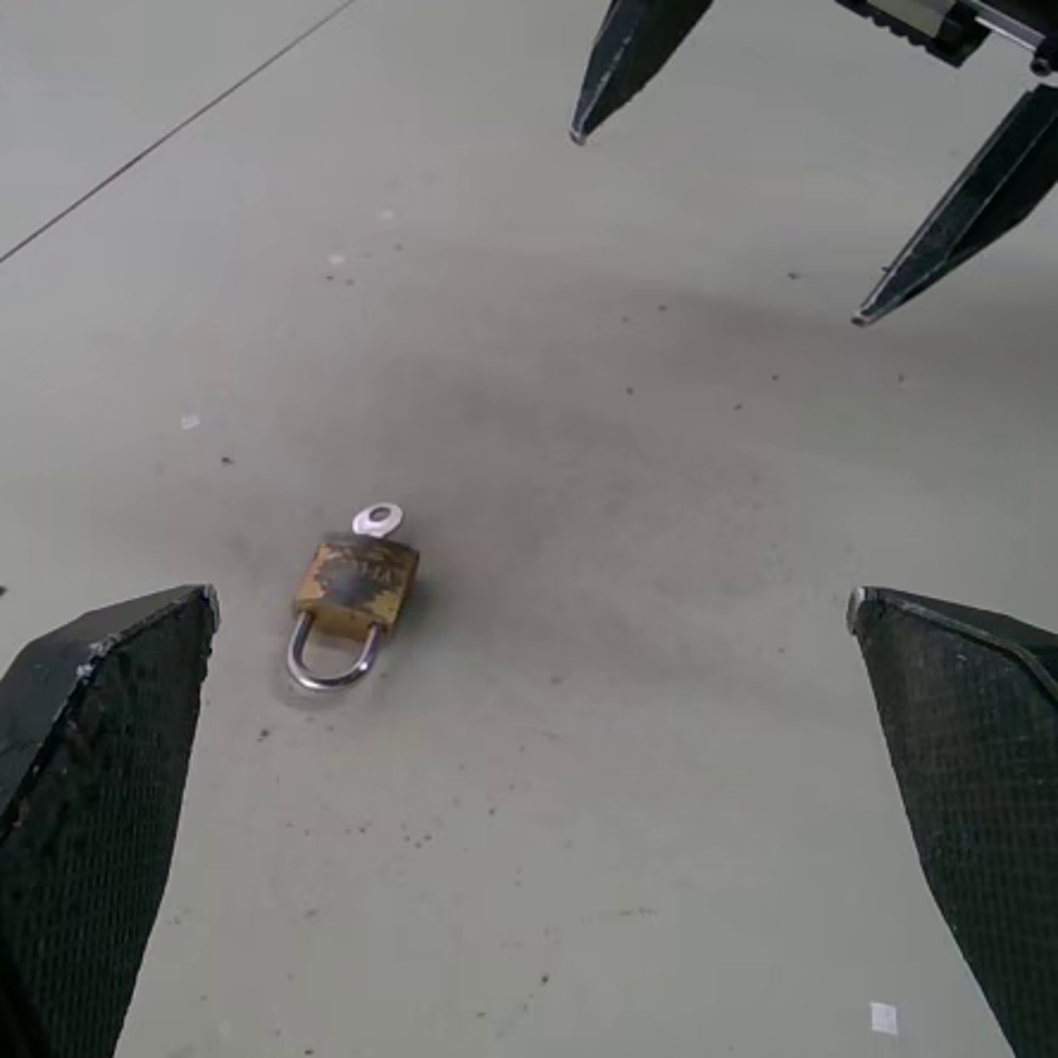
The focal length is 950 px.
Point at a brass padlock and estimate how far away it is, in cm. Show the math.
Pixel: (356, 589)
Edges: (305, 574), (397, 620)
Size in pixels = √((397 - 305)² + (620 - 574)²) = 103 px
Real size ≈ 2.3 cm
Distance = focal length × real size / size in pixels = 950 × 2.3 / 103 = 21.2 cm
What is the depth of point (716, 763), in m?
0.191
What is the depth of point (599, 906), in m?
0.171
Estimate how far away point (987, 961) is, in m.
0.078
